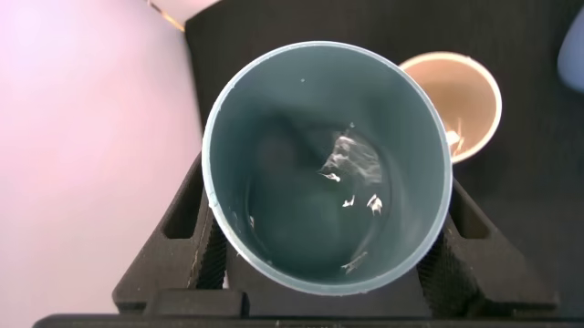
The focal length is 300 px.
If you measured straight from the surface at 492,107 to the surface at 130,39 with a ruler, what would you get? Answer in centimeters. Best guess: 38.2 centimeters.
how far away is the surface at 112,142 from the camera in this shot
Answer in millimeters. 289 millimeters from the camera.
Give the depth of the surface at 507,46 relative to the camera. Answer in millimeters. 282 millimeters or so.
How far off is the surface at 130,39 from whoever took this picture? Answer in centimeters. I'd estimate 35.6 centimeters.
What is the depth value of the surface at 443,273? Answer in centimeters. Close to 8.1 centimeters.
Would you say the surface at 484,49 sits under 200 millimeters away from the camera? No
